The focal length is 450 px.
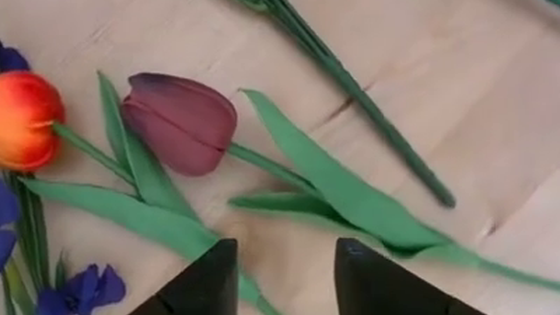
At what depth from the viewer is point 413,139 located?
0.21 m

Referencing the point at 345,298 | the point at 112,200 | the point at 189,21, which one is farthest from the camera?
the point at 189,21

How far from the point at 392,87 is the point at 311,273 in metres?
0.09

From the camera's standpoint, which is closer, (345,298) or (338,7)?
(345,298)

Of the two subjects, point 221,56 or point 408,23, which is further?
point 408,23

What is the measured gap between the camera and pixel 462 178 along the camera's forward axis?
0.713ft

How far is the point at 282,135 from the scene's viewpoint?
0.576 feet

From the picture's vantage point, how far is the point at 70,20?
0.19m

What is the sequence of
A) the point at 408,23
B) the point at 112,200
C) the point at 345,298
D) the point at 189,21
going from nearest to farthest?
the point at 345,298
the point at 112,200
the point at 189,21
the point at 408,23

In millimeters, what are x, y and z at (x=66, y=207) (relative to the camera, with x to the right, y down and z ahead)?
(-88, 21, 176)

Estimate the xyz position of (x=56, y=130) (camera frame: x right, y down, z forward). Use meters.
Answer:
(-0.082, -0.010, 0.158)

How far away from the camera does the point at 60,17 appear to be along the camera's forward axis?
0.608 feet

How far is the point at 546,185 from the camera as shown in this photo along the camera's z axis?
22.6 cm

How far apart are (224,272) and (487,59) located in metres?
0.19

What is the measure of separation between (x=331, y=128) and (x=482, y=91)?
76 mm

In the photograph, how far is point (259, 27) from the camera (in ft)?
0.67

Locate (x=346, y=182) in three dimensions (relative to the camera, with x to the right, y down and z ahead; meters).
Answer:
(0.025, 0.010, 0.182)

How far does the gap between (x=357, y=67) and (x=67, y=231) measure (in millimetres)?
145

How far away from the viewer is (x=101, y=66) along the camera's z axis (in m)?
0.19

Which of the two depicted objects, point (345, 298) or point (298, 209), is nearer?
point (345, 298)

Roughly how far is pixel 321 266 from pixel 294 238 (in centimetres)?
1.7

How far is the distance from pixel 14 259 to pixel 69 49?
0.292ft

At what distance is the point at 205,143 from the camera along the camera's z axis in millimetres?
164
